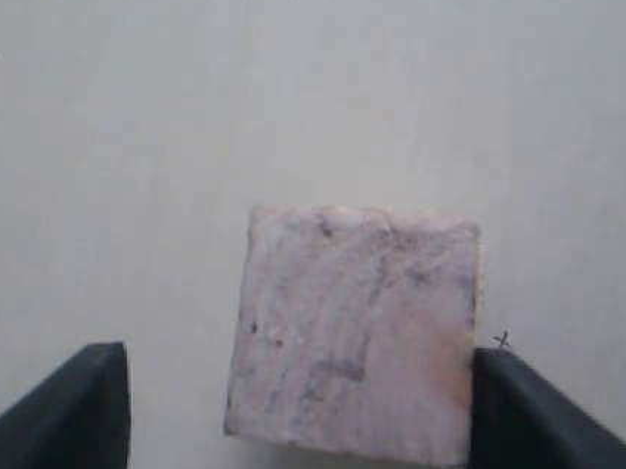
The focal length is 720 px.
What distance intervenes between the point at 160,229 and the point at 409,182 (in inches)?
5.03

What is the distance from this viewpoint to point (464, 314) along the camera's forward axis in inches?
4.69

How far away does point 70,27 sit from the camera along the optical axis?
396 mm

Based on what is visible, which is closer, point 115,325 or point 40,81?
point 115,325

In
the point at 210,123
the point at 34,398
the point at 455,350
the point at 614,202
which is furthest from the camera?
the point at 210,123

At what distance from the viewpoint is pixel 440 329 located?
0.391 ft

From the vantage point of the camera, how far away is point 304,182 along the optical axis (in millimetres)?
364

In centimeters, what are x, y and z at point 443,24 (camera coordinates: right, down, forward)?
(6.7, -10.8, 37.2)

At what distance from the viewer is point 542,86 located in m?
0.360

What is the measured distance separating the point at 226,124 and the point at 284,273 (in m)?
0.262

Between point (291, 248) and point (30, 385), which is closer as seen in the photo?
point (291, 248)

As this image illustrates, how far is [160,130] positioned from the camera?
0.378 m

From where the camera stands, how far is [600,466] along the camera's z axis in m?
0.084

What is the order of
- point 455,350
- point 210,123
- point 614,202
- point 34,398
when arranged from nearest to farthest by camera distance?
1. point 34,398
2. point 455,350
3. point 614,202
4. point 210,123

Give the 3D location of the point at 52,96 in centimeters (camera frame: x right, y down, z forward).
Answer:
(-14.1, -7.5, 38.9)

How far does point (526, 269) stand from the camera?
344 mm

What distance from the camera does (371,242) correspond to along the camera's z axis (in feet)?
0.403

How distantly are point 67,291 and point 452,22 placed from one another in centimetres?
23.9

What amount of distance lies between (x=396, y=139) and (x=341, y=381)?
0.257m

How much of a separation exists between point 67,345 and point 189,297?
0.215 ft

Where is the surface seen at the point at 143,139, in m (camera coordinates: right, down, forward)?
(-0.089, -0.050, 0.378)

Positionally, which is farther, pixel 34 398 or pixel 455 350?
pixel 455 350

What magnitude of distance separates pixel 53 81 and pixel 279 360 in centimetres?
31.9
